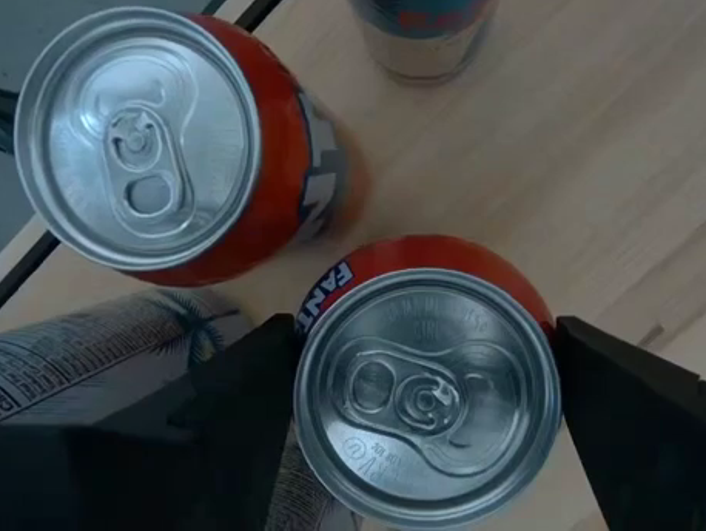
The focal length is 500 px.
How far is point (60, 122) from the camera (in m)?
0.094
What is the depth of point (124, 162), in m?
0.093
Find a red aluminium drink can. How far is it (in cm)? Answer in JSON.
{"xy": [181, 153], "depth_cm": 9.3}
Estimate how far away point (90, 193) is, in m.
0.094
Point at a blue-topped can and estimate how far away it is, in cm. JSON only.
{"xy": [424, 13], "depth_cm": 12.9}
